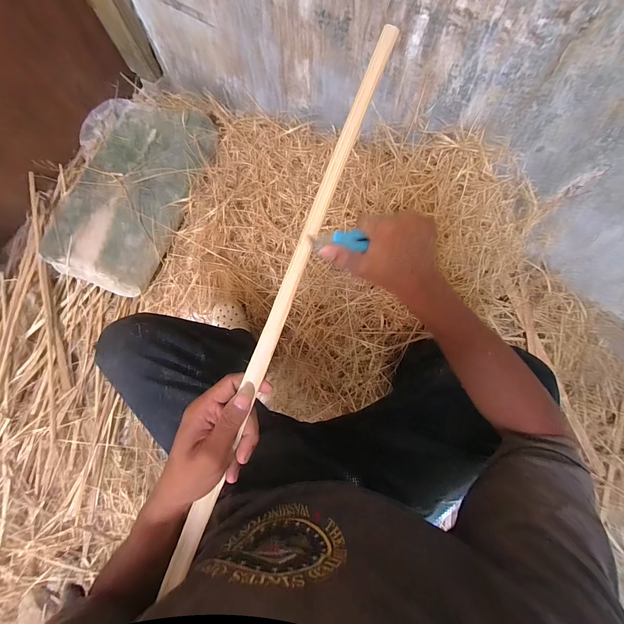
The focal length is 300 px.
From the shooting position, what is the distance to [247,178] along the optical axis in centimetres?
90.9

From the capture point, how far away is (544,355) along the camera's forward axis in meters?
0.82

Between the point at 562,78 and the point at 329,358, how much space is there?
0.69 m

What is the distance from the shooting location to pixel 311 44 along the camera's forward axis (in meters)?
0.68

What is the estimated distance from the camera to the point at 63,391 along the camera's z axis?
0.84 meters

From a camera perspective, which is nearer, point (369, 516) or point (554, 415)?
point (554, 415)

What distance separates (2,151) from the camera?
33.63 inches

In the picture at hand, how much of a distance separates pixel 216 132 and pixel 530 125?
0.84m

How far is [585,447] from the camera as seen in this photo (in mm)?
803

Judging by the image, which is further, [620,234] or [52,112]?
[52,112]

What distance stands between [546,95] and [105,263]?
1.04 meters

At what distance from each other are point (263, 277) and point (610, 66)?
0.76 meters

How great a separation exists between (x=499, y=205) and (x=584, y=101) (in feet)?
0.61

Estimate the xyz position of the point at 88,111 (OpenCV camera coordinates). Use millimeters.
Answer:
(-735, -661, 989)

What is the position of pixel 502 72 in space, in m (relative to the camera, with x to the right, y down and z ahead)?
(0.336, -0.421, 0.528)

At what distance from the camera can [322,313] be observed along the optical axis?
835 millimetres

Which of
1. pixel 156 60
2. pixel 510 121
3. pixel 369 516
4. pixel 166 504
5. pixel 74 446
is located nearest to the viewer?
pixel 166 504

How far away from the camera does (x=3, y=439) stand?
810mm

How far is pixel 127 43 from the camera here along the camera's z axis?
949 mm

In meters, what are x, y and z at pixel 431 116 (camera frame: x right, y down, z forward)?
(0.260, -0.423, 0.651)

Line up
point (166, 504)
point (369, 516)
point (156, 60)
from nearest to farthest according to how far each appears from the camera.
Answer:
point (166, 504), point (369, 516), point (156, 60)

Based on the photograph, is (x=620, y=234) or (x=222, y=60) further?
(x=222, y=60)

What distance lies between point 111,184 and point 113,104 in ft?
1.18
